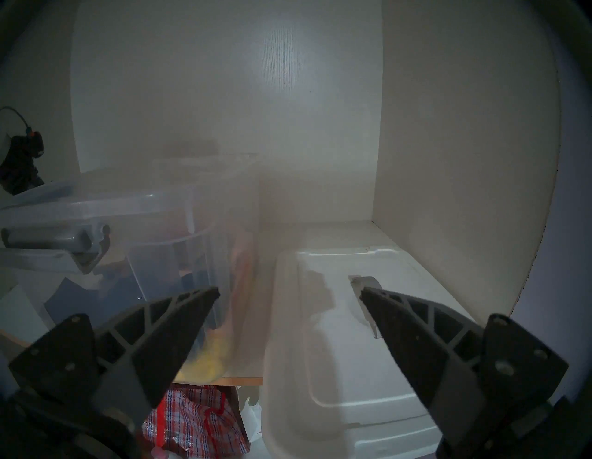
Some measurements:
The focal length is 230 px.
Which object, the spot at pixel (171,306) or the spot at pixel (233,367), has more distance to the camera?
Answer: the spot at pixel (233,367)
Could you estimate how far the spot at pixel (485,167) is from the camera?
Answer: 28.2 centimetres
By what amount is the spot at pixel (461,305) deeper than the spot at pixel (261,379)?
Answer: 9.4 centimetres
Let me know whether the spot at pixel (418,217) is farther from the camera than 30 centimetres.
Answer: yes
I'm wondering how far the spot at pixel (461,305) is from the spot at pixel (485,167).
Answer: 22.5 centimetres
